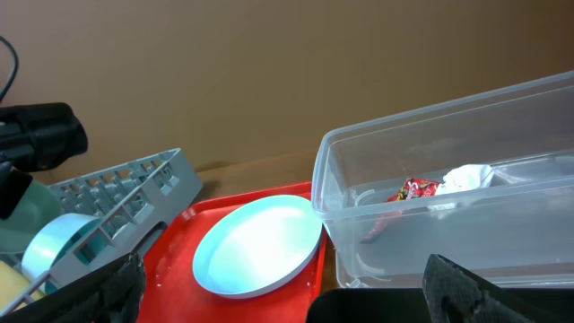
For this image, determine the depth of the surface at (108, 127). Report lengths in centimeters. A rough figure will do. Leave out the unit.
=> 76
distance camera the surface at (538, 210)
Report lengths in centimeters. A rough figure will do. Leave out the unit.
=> 21
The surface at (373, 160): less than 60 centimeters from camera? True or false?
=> true
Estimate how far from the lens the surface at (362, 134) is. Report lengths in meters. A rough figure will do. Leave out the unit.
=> 0.39
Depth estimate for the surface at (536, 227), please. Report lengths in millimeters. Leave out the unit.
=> 222
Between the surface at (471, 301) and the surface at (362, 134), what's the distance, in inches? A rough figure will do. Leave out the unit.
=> 13
